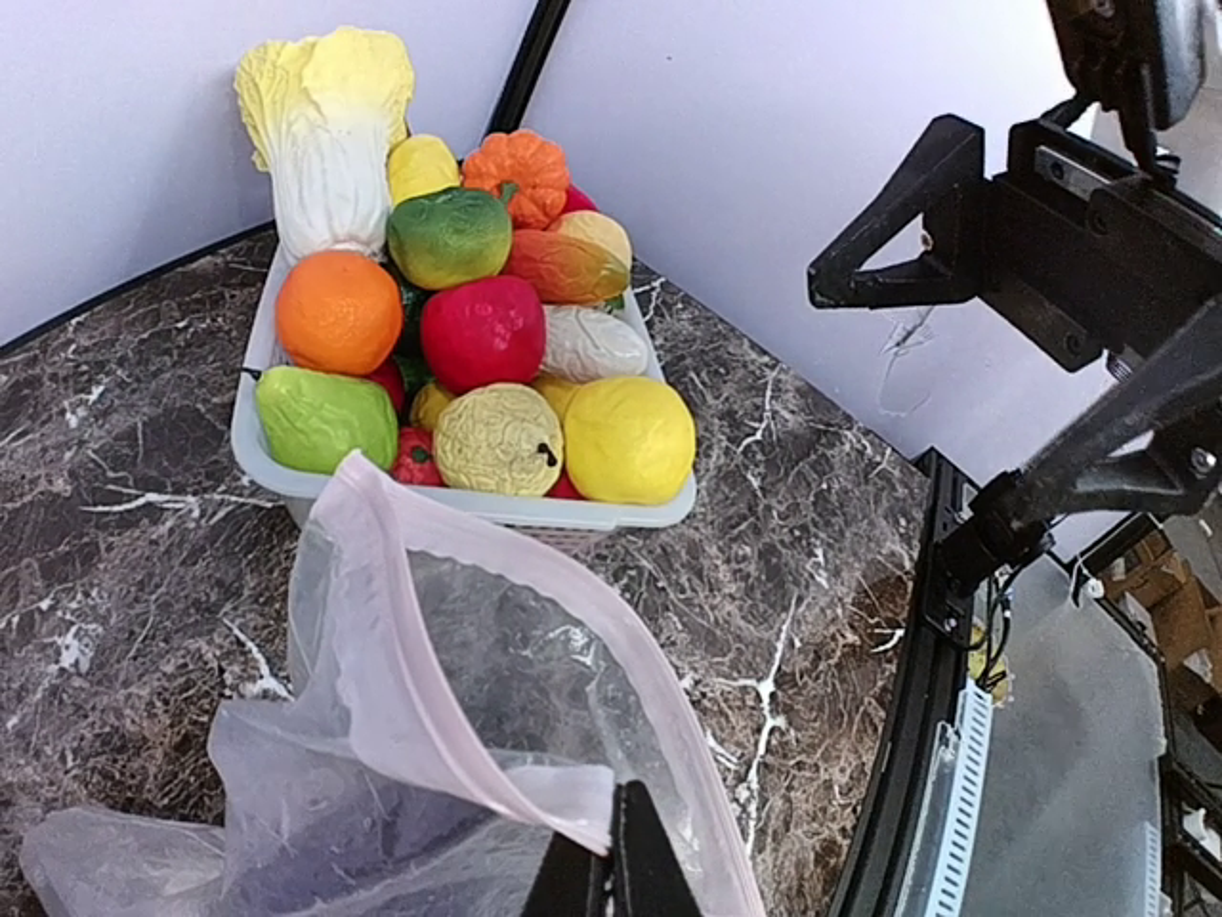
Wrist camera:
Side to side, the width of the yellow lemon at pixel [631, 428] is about 7.1cm.
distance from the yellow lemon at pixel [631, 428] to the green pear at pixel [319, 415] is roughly 16.0cm
